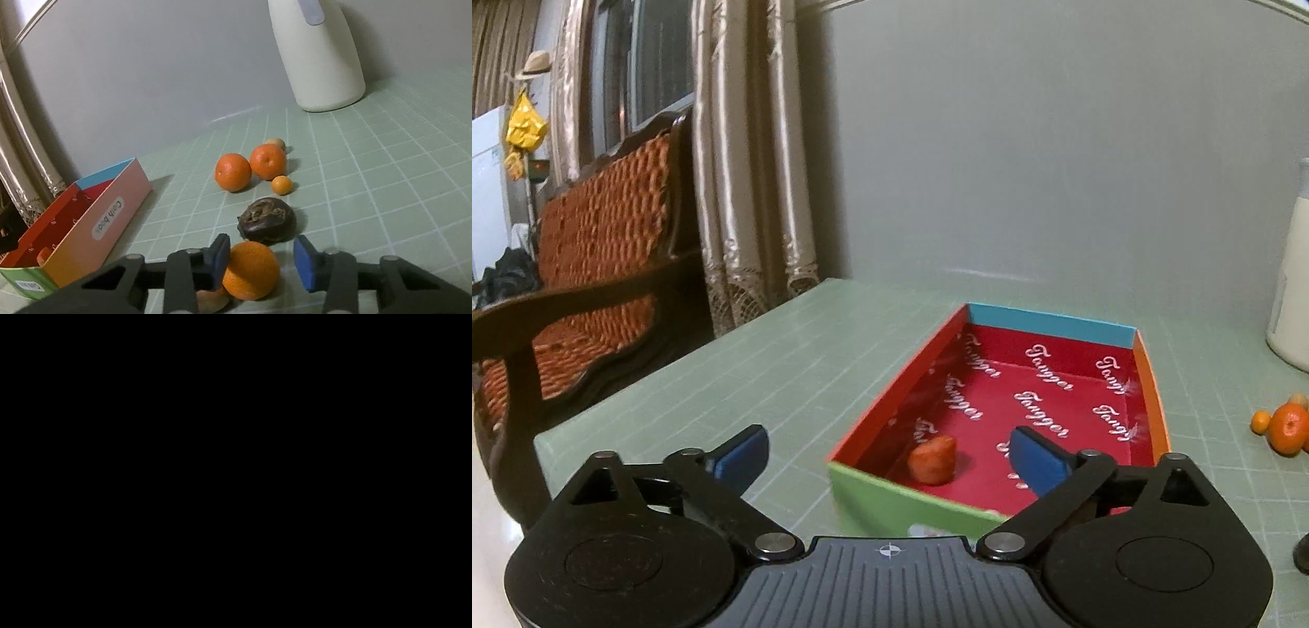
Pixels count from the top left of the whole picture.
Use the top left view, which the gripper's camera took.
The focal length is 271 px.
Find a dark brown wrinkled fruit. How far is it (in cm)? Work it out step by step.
Location: (267, 219)
Edge pixels: (237, 229), (295, 214)
Span in the image = sqrt((295 - 237)**2 + (229 - 214)**2) = 60 px
Actual span ~ 4.8 cm
Distance = focal length * actual span / span in the image = 271 * 4.8 / 60 = 21.7 cm
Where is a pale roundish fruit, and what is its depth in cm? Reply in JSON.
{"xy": [211, 299], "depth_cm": 15.9}
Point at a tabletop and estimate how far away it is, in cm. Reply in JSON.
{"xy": [430, 183], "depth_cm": 20.2}
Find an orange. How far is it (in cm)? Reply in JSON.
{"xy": [251, 274], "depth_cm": 15.6}
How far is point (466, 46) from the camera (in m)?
0.43
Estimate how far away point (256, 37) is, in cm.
50.9
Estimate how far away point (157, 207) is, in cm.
35.2
